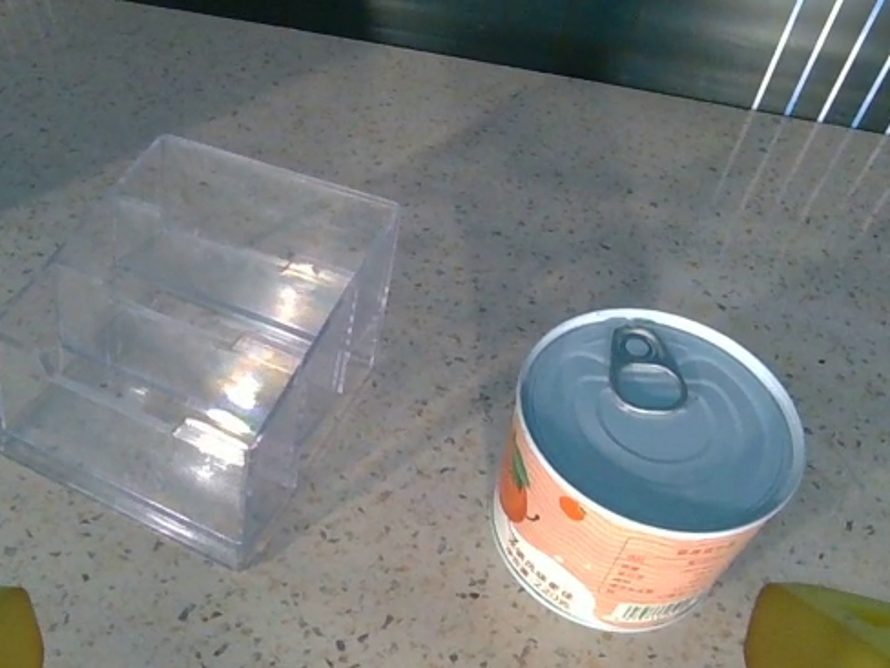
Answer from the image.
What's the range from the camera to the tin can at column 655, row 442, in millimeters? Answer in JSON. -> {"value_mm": 185}
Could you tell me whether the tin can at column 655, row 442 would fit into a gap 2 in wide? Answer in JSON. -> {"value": false}
